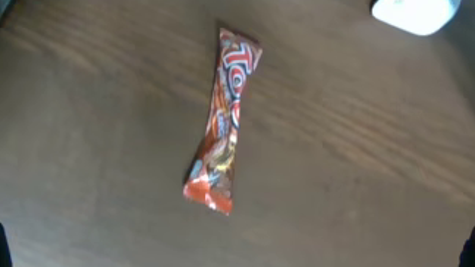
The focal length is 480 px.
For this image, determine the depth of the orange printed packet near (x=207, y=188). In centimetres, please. 45.3 cm.
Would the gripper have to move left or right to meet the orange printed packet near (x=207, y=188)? Left.
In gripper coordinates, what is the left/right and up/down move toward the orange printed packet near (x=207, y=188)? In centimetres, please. 2.3 cm to the left; 21.9 cm down.
